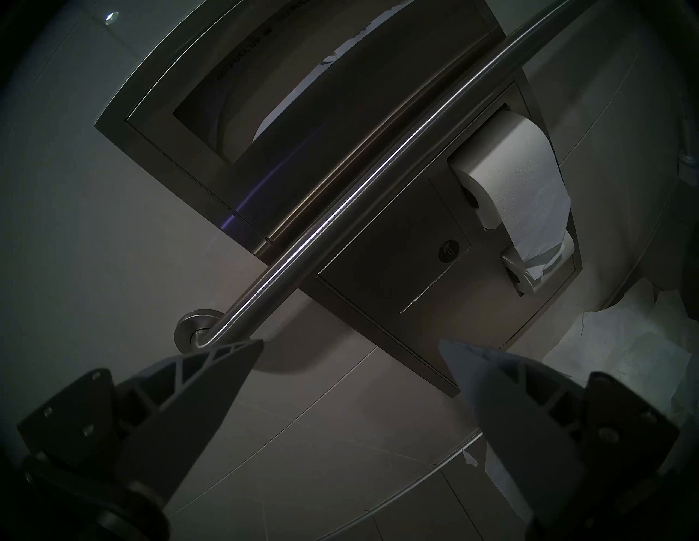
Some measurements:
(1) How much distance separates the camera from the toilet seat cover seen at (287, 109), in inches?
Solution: 10.2 inches.
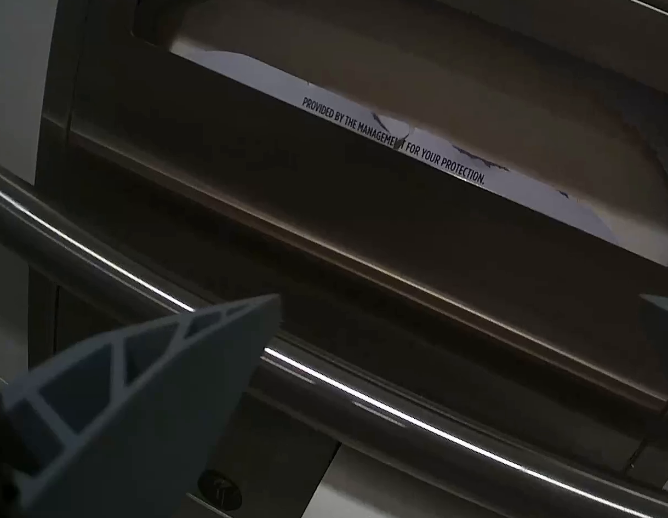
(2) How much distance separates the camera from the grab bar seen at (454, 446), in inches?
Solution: 9.7 inches.
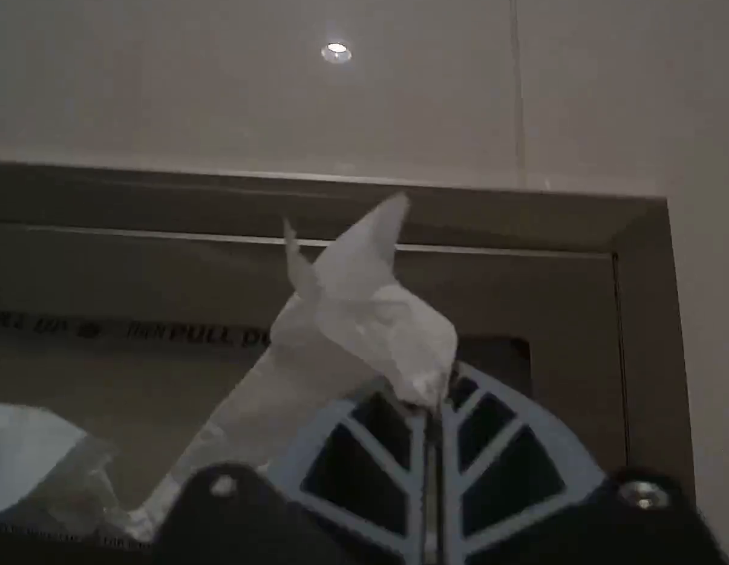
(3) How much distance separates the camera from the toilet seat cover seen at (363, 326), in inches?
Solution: 5.0 inches.
